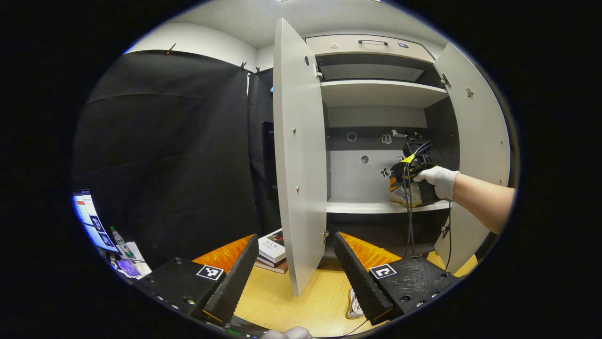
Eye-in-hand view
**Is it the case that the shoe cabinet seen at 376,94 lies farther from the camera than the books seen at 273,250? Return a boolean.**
false

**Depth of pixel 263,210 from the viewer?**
105 cm

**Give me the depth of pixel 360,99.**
49 cm

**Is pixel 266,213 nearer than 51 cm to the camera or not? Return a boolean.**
false

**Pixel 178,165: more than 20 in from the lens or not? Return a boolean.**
true

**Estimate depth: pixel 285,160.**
18 cm

